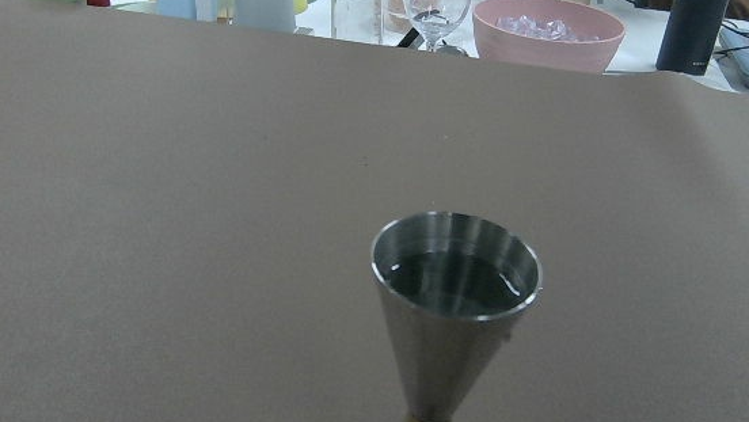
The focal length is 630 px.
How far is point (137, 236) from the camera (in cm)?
35.6
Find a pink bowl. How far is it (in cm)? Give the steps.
Position in the image: (500, 44)
Endpoints: (473, 23), (620, 42)
Span in the image = sqrt((620 - 473)^2 + (42 - 23)^2) = 148 px
True span ≈ 17.7 cm
Distance = focal length * true span / span in the image = 630 * 17.7 / 148 = 75.3 cm
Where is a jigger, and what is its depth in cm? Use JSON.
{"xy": [457, 277], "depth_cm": 19.2}
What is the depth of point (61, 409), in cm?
25.4
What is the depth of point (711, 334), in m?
0.32
